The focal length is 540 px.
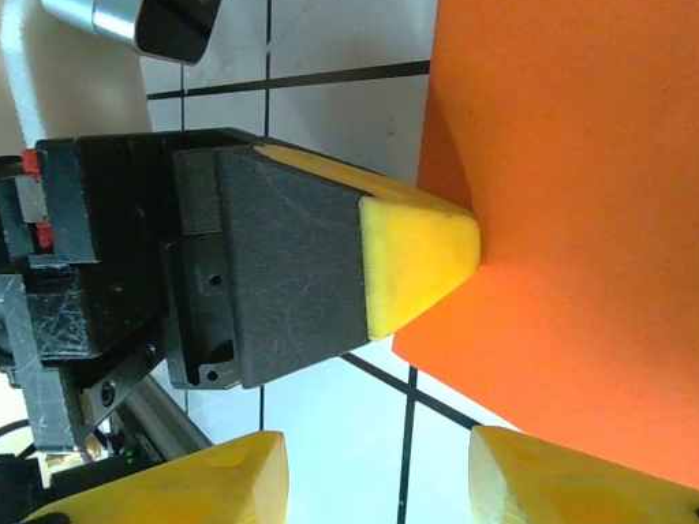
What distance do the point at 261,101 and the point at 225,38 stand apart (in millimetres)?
48

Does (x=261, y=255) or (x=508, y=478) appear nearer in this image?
(x=508, y=478)

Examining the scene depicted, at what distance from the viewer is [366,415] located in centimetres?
19.5

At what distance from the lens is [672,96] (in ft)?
0.341

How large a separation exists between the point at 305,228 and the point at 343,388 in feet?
0.331

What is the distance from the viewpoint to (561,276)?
12.7 centimetres

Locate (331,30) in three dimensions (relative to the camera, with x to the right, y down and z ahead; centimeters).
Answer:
(-0.7, -8.2, 19.1)

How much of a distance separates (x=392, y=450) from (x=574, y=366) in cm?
8.0

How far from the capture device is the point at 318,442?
223 mm

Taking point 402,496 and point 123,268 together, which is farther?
point 402,496

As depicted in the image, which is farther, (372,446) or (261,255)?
(372,446)

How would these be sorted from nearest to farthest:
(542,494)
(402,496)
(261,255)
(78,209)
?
1. (542,494)
2. (78,209)
3. (261,255)
4. (402,496)

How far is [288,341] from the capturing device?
0.425ft

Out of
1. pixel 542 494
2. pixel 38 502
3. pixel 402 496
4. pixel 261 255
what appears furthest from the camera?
pixel 38 502

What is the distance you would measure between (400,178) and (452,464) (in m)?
0.089

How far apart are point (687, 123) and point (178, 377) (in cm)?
13.0

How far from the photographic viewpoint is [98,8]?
4.66 inches

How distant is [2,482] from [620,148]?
15.66 inches

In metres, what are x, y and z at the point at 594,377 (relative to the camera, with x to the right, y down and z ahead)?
(0.057, 0.027, 0.123)

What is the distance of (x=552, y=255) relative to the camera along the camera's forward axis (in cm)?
12.9

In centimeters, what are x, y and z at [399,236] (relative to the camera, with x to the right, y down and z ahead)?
(1.1, -0.6, 12.3)

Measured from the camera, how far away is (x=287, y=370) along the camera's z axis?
0.432ft

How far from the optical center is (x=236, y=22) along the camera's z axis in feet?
0.813
